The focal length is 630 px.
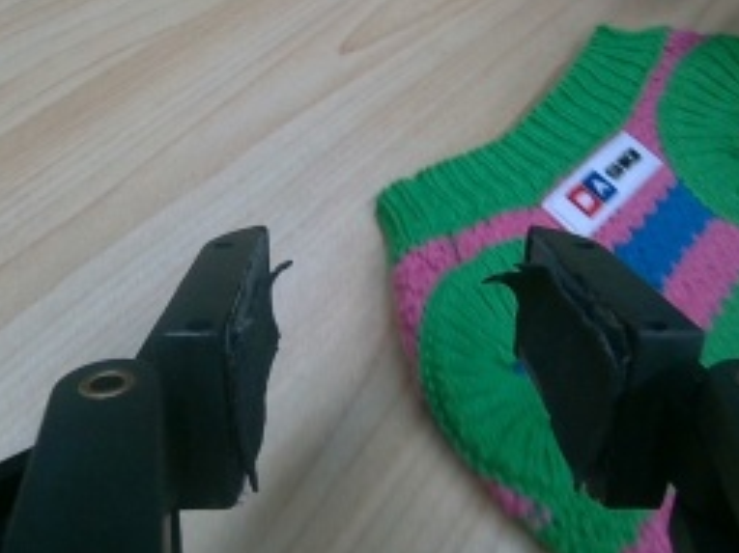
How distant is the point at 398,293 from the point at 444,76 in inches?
3.29

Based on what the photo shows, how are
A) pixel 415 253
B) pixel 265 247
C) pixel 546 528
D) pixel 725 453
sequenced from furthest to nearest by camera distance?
pixel 415 253
pixel 546 528
pixel 265 247
pixel 725 453

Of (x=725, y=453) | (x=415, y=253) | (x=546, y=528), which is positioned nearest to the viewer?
(x=725, y=453)

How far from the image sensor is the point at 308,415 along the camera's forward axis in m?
0.139

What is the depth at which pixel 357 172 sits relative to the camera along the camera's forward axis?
6.81 inches

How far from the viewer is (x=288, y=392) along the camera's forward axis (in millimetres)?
141

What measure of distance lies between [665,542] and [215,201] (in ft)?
0.420

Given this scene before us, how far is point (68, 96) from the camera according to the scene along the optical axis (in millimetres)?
172

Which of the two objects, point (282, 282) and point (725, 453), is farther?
point (282, 282)

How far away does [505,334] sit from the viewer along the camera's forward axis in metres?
0.143

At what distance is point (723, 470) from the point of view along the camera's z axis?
6.6 centimetres

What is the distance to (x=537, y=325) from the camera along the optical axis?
0.098 metres

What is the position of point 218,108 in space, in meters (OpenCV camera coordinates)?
(-0.043, -0.047, 0.177)

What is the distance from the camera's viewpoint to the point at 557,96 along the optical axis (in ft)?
0.599

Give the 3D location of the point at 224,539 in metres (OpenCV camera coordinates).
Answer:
(-0.029, 0.053, 0.124)

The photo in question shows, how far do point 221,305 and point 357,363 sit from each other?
0.070 metres

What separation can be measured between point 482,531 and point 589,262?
68 millimetres

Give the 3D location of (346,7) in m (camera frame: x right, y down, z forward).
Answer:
(-0.008, -0.087, 0.204)

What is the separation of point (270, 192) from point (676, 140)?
0.380 feet

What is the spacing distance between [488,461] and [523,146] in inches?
3.48

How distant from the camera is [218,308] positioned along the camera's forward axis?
0.262 feet

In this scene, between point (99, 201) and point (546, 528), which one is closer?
point (546, 528)

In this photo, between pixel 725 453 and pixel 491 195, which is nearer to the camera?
pixel 725 453
